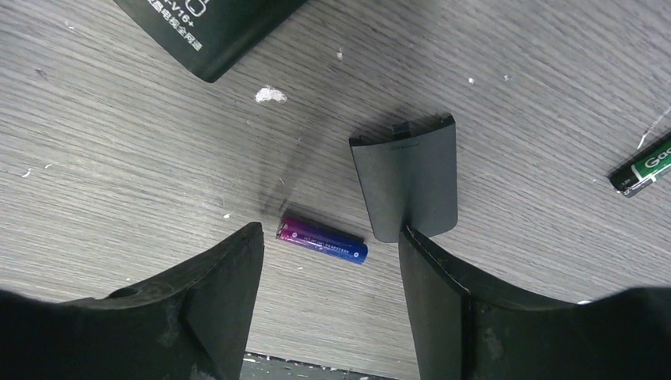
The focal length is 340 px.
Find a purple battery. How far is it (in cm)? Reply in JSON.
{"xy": [297, 231], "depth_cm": 15.3}
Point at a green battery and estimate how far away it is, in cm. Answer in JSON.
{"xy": [644, 169], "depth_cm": 13.4}
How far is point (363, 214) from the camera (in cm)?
15.5
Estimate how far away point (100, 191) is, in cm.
14.2
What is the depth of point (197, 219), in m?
0.154
